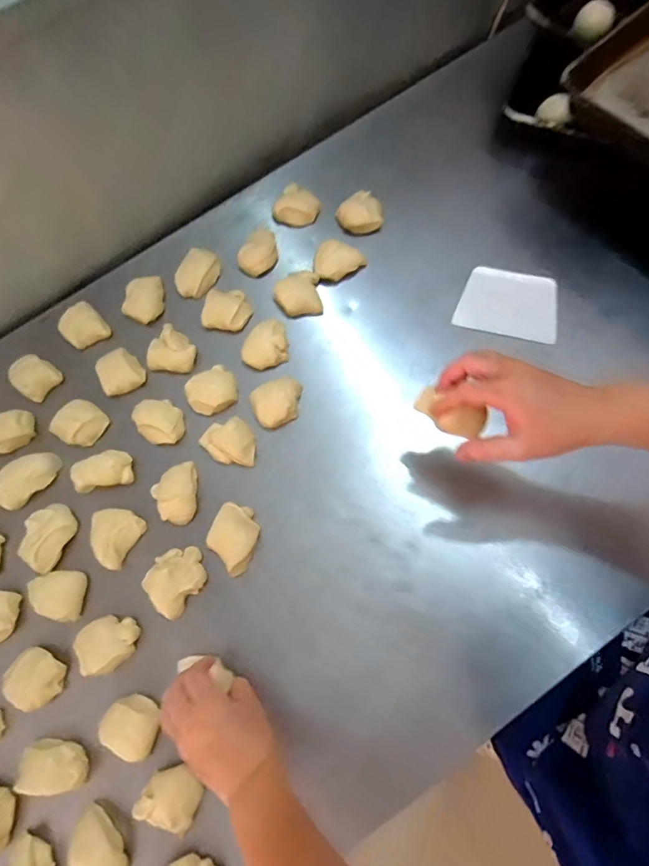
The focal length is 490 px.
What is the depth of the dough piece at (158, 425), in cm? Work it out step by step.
Opposite edges: (132, 421), (184, 421)
True span: about 6.7 cm
Apparent span = 184 - 132 = 52 px
Distance from the camera = focal length * true span / apparent span = 490 * 6.7 / 52 = 63.1 cm
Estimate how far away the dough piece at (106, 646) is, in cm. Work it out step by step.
Opposite edges: (72, 646), (136, 646)
True span: about 7.3 cm
Apparent span = 136 - 72 = 64 px
Distance from the camera = focal length * true span / apparent span = 490 * 7.3 / 64 = 55.9 cm
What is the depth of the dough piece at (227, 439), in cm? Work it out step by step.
Opposite edges: (198, 441), (255, 441)
True span: about 7.1 cm
Apparent span = 255 - 198 = 57 px
Distance from the camera = focal length * true span / apparent span = 490 * 7.1 / 57 = 61.0 cm
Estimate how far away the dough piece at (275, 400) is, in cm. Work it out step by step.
Opposite edges: (275, 379), (275, 429)
True span: about 6.5 cm
Apparent span = 429 - 379 = 50 px
Distance from the camera = focal length * true span / apparent span = 490 * 6.5 / 50 = 63.7 cm
